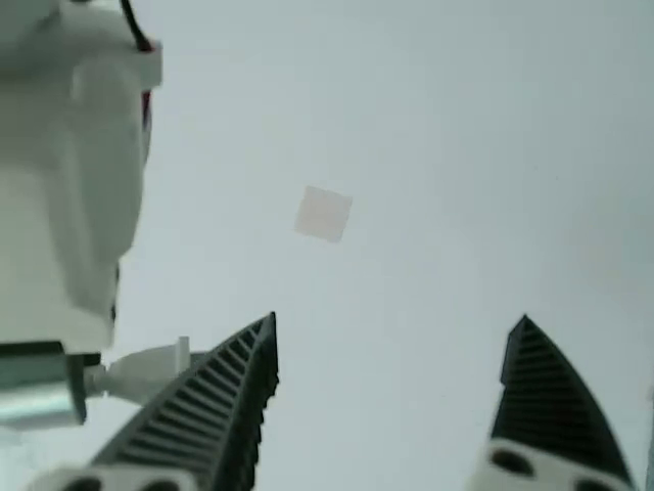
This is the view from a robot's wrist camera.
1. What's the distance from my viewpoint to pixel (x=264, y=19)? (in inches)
20.3
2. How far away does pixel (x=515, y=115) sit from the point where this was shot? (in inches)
19.6
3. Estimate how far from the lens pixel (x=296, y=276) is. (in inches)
19.9
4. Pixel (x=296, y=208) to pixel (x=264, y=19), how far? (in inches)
8.4
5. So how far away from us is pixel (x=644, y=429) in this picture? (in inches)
18.1
